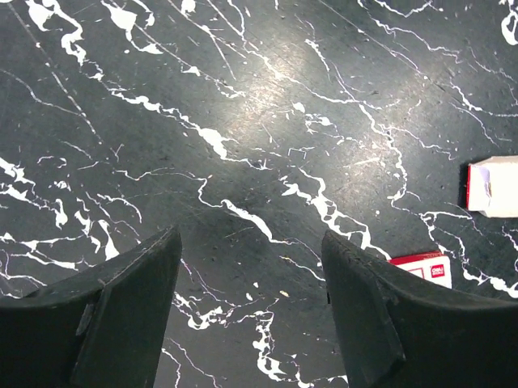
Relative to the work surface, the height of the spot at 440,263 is 0.7 inches.
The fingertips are 3.9 inches off the work surface.
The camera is 9.6 inches above the work surface.
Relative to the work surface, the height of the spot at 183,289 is 0.0 inches.
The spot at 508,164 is 0.6 inches above the work surface.
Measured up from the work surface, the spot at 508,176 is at 0.6 inches.
